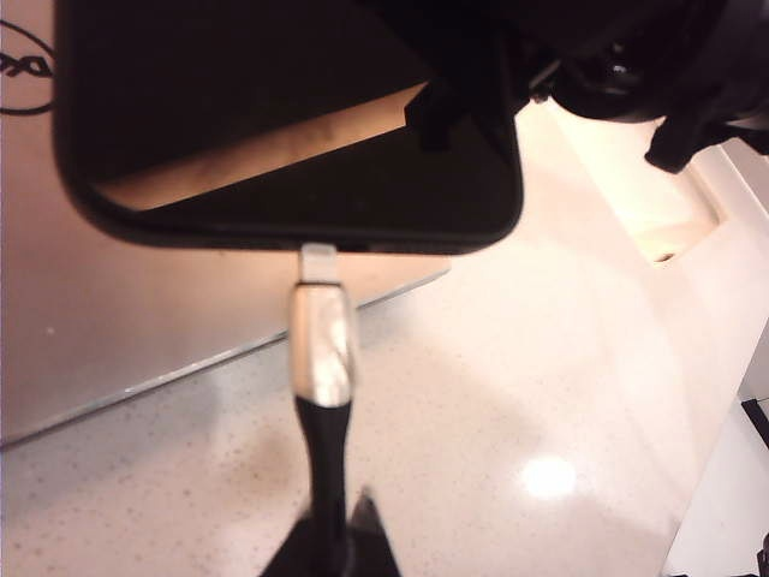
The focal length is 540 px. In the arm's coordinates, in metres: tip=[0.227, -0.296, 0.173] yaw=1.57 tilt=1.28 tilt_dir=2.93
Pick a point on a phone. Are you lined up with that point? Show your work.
Phone: at (287, 119)
Going straight down, the gripper lands: below the picture
Error right in the picture: about -0.036 m
Error up in the picture: about 0.042 m
Picture right, in the arm's axes = (cos(yaw), sin(yaw)) = (cos(1.57), sin(1.57)) = (0.001, 1.000)
Picture up, in the arm's axes = (-sin(yaw), cos(yaw)) = (-1.000, 0.001)
Move = error right * picture right + error up * picture up = -0.036 * (0.001, 1.000) + 0.042 * (-1.000, 0.001) = (-0.042, -0.036) m
Target = tip + move = (0.227, -0.296) + (-0.042, -0.036) = (0.185, -0.332) m
Length of the move = sqrt((-0.042)^2 + (-0.036)^2) = 0.055 m
Lined up (within 0.02 m)? 0.055 >= 0.02, so no
